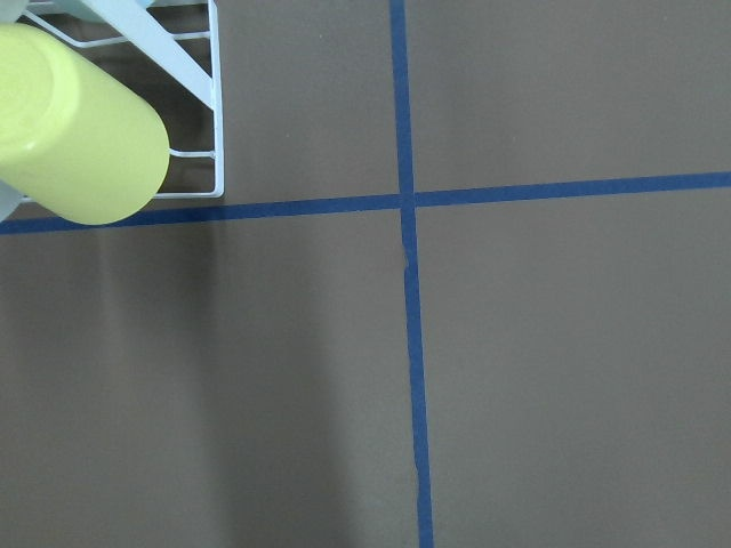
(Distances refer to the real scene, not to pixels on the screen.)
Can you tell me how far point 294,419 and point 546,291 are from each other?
0.626 feet

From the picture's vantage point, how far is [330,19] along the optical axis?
1.146ft

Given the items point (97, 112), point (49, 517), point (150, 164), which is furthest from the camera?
point (49, 517)

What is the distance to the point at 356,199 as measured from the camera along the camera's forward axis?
352mm

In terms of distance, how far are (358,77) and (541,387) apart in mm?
241

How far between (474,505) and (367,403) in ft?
0.330

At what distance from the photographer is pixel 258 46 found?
351mm

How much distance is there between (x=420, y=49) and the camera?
0.348 m

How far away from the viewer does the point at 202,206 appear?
356 mm

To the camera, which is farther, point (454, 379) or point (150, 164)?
point (454, 379)

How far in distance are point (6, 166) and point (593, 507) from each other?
38.6 cm

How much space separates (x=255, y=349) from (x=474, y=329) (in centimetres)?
14.9

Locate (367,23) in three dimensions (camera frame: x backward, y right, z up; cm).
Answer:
(-34.9, 0.0, 16.4)

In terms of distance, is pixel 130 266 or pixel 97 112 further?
pixel 130 266

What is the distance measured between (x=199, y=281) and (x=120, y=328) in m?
0.064

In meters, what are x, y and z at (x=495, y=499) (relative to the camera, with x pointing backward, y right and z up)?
(-0.358, 0.087, -0.154)

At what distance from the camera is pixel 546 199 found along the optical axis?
1.144ft

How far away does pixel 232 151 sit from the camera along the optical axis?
35.4cm

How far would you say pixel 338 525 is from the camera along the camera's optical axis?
1.189 feet

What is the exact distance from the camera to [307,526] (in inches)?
14.30

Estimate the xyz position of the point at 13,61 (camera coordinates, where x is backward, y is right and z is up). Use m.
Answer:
(-0.199, -0.134, 0.080)

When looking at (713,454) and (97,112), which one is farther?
(713,454)

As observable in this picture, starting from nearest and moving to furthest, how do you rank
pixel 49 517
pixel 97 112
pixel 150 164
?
1. pixel 97 112
2. pixel 150 164
3. pixel 49 517
